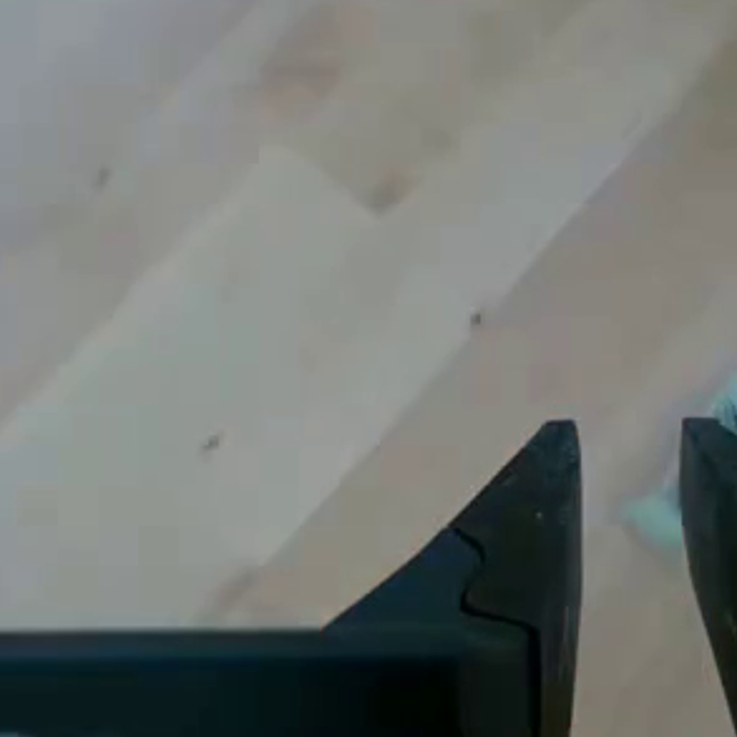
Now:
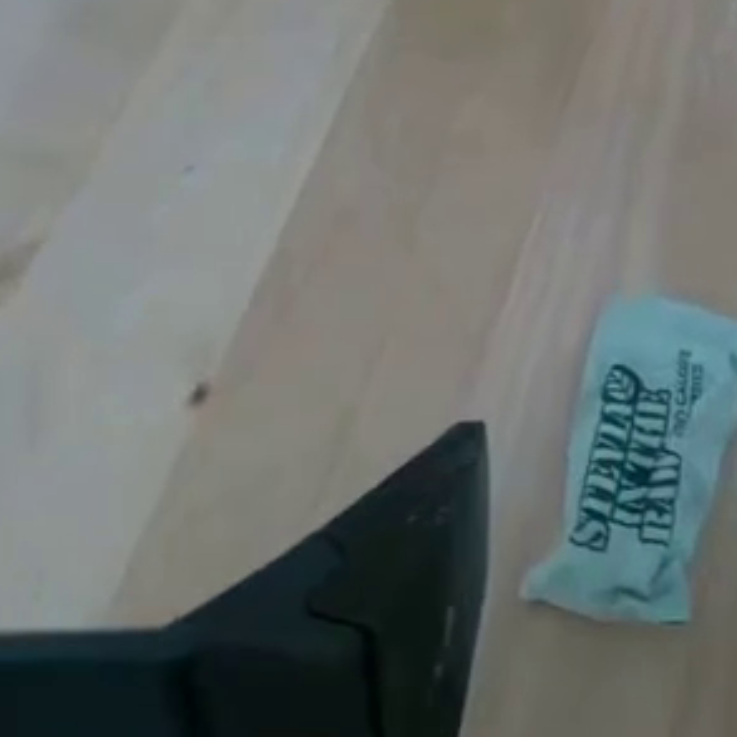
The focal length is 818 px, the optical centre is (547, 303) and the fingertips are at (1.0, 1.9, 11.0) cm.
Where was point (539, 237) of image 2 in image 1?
[717, 306]
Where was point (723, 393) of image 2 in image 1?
out of view
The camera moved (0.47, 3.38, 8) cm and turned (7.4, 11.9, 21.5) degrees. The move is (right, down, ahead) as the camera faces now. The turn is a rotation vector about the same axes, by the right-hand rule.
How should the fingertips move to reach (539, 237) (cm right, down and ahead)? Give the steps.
Same point in image 1: (717, 306)
Lens distortion: small
With the camera's turn undone = (717, 306) rotated by (-7.4, -11.9, -21.5) degrees = (558, 379)
Shift in y = 379 − 237 = 142 px
Pixels from centre = 379 − 303 = 76 px
Depth = (focal length × move down − pixels from centre × move ahead) ÷ shift = (818 × 3.38 − 76 × 8) ÷ 142 = (2764.84 − 608) ÷ 142 = 2156.84 ÷ 142 = 15.2 cm
Right of the camera = (x − centre x) × depth ÷ focal length = (539 − 547) × 15.2 ÷ 818 = -0.1 cm
Down from the camera = (y − centre y) × depth ÷ focal length = (237 − 303) × 15.2 ÷ 818 = -1.2 cm
Offset = (right, down, depth) − fingertips = (-0.1, -1.2, 15.2) − (1.0, 1.9, 11.0) = (-1.1, -3.1, 4.2) cm
Between the fingers? no
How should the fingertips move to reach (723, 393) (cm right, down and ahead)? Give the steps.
Same point in image 1: out of view, so can't triangulate
Estimated depth ≈ 13.7 cm
Right of the camera = (x − centre x) × depth ÷ focal length = (723 − 547) × 13.7 ÷ 818 = 2.9 cm
Down from the camera = (y − centre y) × depth ÷ focal length = (393 − 303) × 13.7 ÷ 818 = 1.5 cm
Offset = (right, down, depth) − fingertips = (2.9, 1.5, 13.7) − (1.0, 1.9, 11.0) = (1.9, -0.4, 2.7) cm
Between the fingers? no
